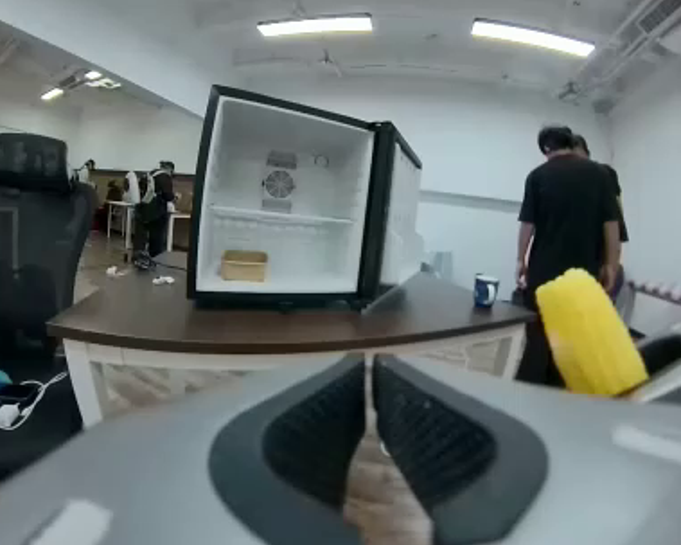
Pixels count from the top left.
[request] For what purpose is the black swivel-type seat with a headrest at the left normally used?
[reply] It is normally used for sitting at a desk.
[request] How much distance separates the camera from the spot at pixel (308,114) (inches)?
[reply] 22.2 inches.
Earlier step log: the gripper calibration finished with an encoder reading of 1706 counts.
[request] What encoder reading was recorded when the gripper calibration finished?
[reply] 1706 counts.
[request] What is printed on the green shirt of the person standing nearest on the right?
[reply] The shirt is black, not green.
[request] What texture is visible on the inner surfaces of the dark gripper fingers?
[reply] A ridged texture.
